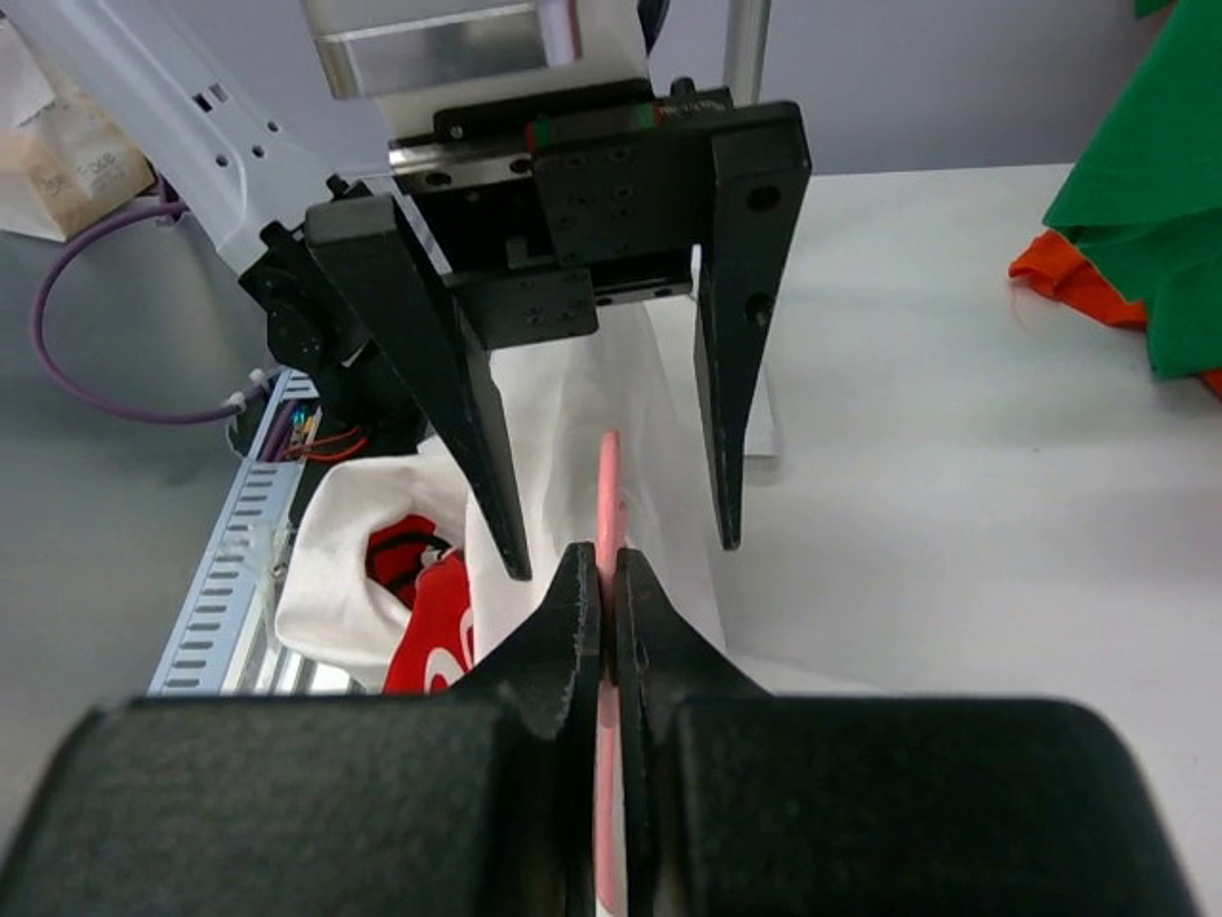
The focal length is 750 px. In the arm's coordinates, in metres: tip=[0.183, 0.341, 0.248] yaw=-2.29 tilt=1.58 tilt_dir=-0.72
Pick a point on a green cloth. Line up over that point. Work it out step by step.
Green cloth: pixel (1138, 205)
Spot straight below the gripper: (642, 857)
Gap right in the picture ≈ 0.196 m
Gap up in the picture ≈ 0.171 m
Picture right, in the arm's axes = (cos(yaw), sin(yaw)) = (cos(-2.29), sin(-2.29)) = (-0.659, -0.752)
Picture up, in the arm's axes = (-sin(yaw), cos(yaw)) = (0.752, -0.659)
Move = gap right × picture right + gap up × picture up = 0.196 × (-0.659, -0.752) + 0.171 × (0.752, -0.659) = (-0.001, -0.260) m
Goal = tip + move = (0.183, 0.341) + (-0.001, -0.260) = (0.182, 0.081) m
Length of the move = √((-0.001)² + (-0.260)²) = 0.260 m
Lined up before the move (within 0.02 m)? 0.260 ≥ 0.02, so no
